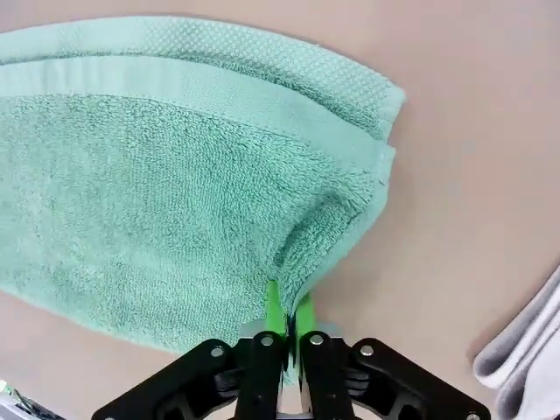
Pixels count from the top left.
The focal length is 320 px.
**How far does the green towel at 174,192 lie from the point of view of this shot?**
15.0 cm

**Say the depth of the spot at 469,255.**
15.2 cm

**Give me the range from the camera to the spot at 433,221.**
14.5 cm

